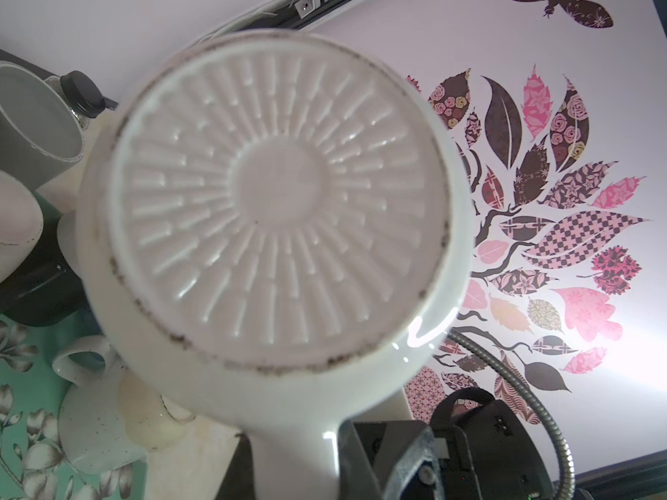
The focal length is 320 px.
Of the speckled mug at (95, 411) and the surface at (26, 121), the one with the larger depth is the speckled mug at (95, 411).
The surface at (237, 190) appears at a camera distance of 6.8 cm.
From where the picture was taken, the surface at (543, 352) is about 69.4 cm away.
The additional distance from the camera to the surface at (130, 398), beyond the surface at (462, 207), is 17.7 cm.
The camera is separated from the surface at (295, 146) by 7.1 cm.
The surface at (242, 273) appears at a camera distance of 6.2 cm.
